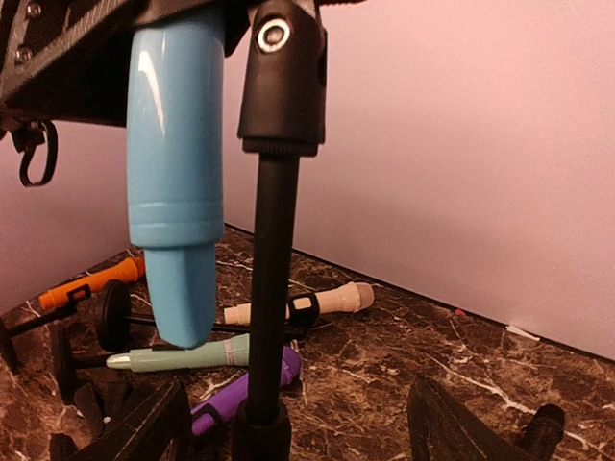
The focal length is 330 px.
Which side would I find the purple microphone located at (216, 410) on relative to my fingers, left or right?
left

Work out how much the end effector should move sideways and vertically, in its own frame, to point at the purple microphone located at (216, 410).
8.9 cm to the left and 22.3 cm down

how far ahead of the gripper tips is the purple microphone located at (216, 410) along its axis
13.7 cm

